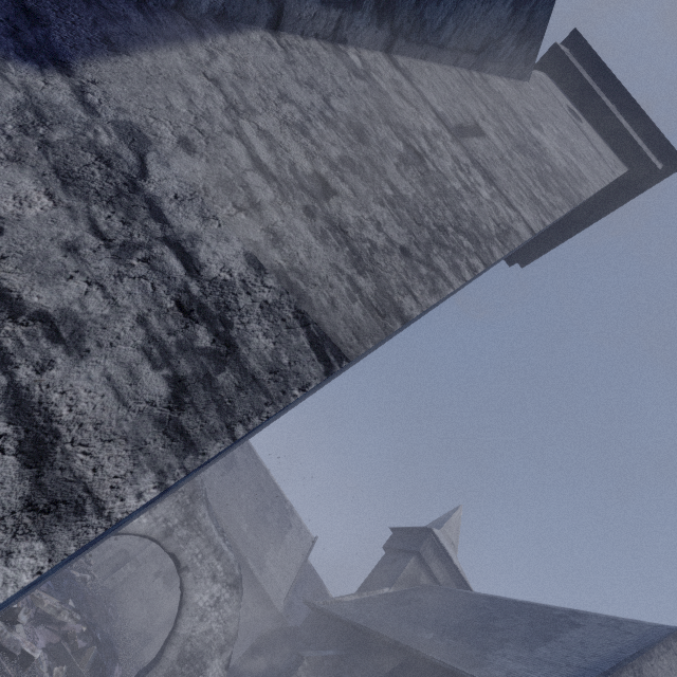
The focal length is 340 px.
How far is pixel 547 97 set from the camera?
6.89 meters

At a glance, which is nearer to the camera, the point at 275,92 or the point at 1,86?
the point at 1,86

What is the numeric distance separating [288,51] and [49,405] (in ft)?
9.78

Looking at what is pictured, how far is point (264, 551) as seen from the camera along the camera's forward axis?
2564cm

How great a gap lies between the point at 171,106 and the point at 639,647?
1668cm

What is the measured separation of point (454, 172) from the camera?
315 cm

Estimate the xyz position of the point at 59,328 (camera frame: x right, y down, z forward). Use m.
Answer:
(-0.92, -0.03, 1.12)

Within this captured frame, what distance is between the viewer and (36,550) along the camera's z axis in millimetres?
883

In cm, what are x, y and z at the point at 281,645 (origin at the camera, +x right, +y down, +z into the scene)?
(-271, 1472, 1622)

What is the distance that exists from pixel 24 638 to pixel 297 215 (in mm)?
9204

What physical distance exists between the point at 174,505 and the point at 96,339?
880 centimetres

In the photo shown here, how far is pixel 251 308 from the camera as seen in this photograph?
1.50 metres

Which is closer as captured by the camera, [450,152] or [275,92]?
[275,92]

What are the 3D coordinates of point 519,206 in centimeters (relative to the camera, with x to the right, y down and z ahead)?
(191, -139, 356)

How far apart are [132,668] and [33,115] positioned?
1984cm

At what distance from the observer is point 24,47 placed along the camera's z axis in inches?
60.1

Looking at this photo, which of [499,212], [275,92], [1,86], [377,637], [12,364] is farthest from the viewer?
[377,637]

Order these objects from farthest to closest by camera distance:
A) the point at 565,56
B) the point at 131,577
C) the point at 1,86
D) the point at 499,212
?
the point at 131,577 > the point at 565,56 > the point at 499,212 > the point at 1,86

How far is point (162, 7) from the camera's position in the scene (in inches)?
83.8

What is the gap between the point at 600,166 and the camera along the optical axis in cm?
643

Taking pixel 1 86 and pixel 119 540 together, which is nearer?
pixel 1 86

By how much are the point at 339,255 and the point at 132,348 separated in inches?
45.0

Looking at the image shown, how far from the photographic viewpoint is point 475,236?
9.19 feet
